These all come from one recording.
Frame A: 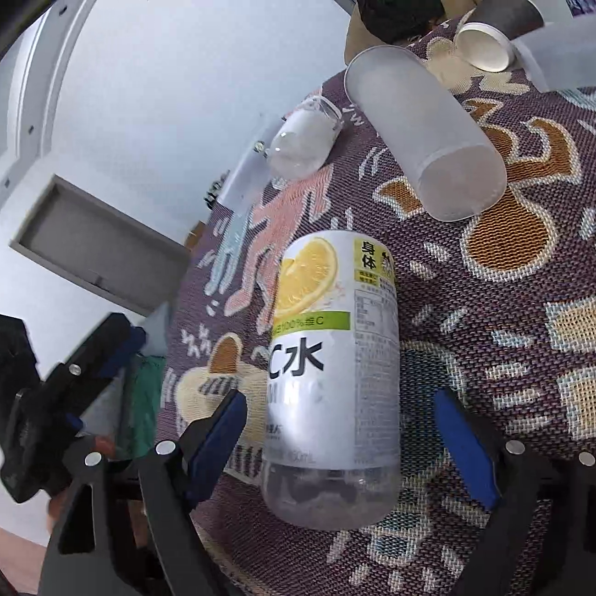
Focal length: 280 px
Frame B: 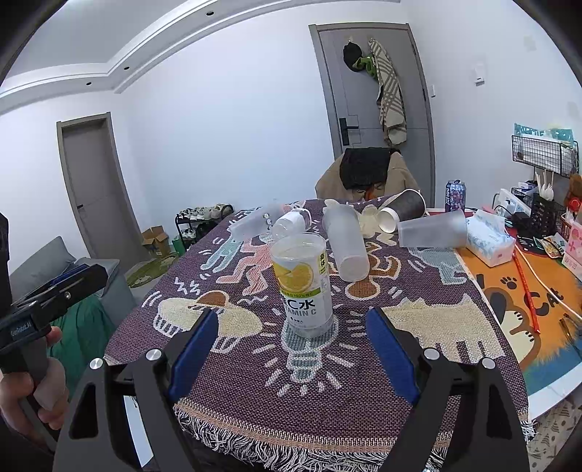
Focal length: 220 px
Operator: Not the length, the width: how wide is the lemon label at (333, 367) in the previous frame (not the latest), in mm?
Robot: Close to 56 mm.
